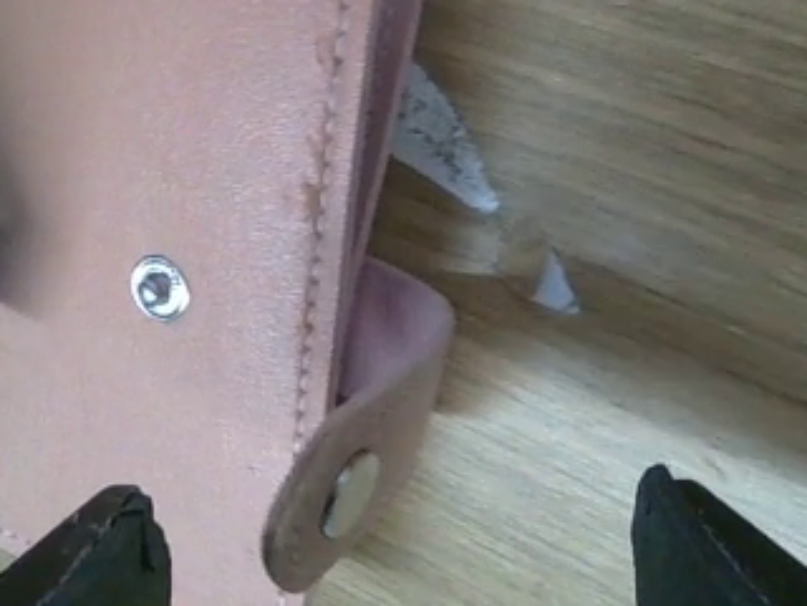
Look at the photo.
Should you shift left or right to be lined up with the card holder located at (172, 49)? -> Left.
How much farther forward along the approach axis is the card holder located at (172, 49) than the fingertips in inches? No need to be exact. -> Approximately 2 inches.
